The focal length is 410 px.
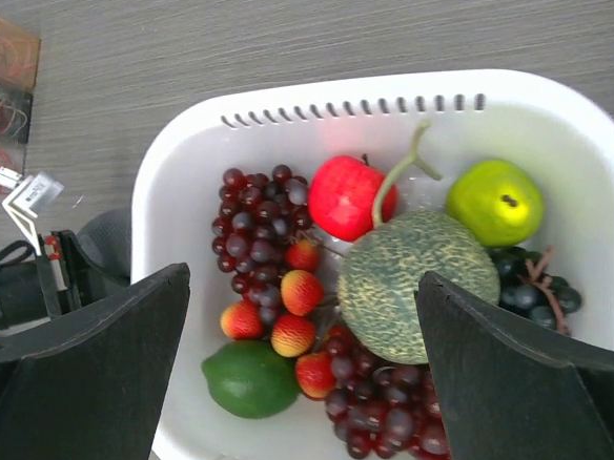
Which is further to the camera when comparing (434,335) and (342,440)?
(342,440)

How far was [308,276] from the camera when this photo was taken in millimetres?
350

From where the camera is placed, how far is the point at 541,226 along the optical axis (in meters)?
0.308

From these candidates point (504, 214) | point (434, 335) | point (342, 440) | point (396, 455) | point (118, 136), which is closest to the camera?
point (434, 335)

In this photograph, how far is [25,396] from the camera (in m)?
0.065

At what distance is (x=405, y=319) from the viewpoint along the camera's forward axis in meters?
0.264

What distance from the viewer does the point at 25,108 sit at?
1.906 ft

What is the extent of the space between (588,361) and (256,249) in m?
0.296

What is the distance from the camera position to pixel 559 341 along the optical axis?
0.272 ft

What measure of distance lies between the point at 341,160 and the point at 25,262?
0.310m

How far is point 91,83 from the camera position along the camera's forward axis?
21.68 inches

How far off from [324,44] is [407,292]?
298 mm

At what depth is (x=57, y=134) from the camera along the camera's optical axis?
0.570 metres

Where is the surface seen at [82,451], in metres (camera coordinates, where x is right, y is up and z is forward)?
(-0.045, -0.044, 0.082)

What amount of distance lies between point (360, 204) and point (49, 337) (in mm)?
262

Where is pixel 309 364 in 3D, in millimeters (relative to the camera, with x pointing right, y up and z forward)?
(2, -109, 333)

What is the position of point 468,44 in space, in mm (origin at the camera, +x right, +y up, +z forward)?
(153, 176, 386)

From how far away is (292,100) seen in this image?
283 mm

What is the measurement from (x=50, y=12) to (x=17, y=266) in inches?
16.49

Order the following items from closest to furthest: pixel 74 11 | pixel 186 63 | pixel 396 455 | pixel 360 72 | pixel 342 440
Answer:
pixel 396 455
pixel 342 440
pixel 360 72
pixel 186 63
pixel 74 11

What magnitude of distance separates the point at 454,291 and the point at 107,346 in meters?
0.091

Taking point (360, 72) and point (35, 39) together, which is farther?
point (35, 39)

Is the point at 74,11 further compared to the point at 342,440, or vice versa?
the point at 74,11
